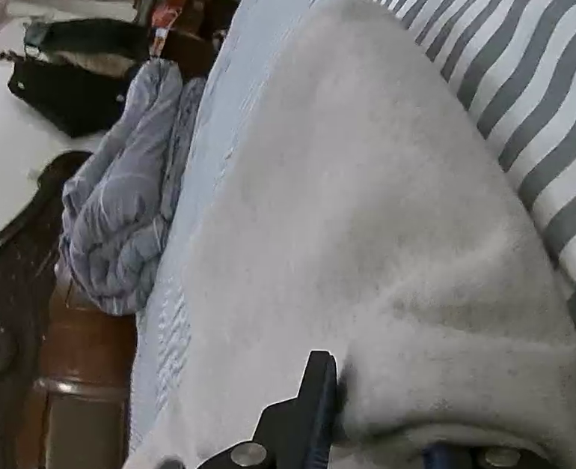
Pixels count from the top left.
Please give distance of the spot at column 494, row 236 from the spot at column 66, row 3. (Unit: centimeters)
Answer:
around 406.5 cm
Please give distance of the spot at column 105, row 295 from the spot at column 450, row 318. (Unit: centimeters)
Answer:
around 139.2 cm
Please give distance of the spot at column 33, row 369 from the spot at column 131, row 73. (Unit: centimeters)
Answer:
around 168.9 cm
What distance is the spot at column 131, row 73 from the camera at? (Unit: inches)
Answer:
around 95.0 in
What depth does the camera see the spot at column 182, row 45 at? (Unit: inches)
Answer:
around 103.4 in
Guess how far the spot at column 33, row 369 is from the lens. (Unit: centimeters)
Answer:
around 138.0 cm
